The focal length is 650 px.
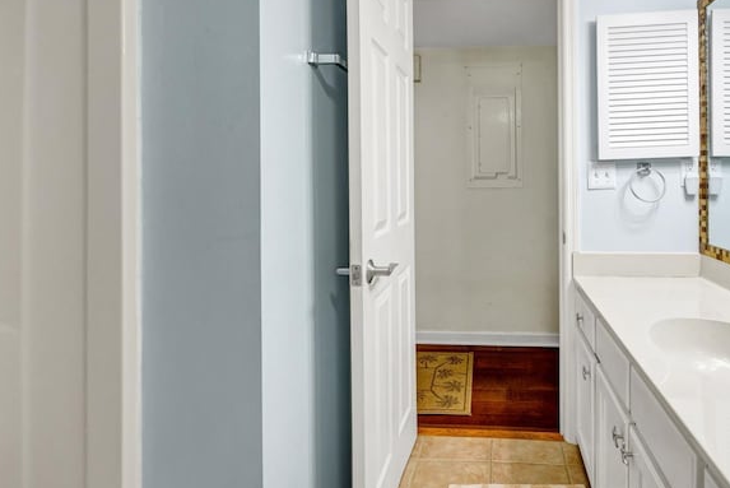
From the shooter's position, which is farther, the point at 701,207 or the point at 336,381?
the point at 701,207

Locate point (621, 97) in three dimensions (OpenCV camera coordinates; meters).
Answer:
(1.05, -0.60, 2.69)

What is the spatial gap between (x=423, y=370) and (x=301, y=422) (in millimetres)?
2621

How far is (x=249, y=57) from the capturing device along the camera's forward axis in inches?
47.3

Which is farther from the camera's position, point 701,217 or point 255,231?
point 701,217

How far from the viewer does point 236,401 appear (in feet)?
4.01

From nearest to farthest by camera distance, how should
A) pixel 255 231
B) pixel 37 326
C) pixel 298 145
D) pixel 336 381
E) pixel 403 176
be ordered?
pixel 37 326, pixel 255 231, pixel 298 145, pixel 336 381, pixel 403 176

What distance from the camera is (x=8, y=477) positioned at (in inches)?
41.0

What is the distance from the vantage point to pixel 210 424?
3.94 ft

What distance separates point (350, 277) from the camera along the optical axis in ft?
5.59

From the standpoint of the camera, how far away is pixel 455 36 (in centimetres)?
434

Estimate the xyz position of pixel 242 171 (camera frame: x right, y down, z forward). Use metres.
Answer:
(-0.23, -0.14, 1.21)

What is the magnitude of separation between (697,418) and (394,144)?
4.67 feet

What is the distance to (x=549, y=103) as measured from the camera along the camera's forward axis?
4.57 meters

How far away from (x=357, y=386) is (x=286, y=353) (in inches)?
14.0

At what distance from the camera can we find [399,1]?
2.41 metres

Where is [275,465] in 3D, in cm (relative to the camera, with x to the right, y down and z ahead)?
(-19, 46, 136)

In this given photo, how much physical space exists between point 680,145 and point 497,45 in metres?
2.21

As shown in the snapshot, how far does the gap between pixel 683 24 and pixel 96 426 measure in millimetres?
2583

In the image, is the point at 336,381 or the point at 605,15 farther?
the point at 605,15

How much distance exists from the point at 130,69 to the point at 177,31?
0.54 ft

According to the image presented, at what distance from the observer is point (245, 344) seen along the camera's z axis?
1.22 meters

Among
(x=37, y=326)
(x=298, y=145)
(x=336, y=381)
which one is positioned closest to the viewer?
(x=37, y=326)
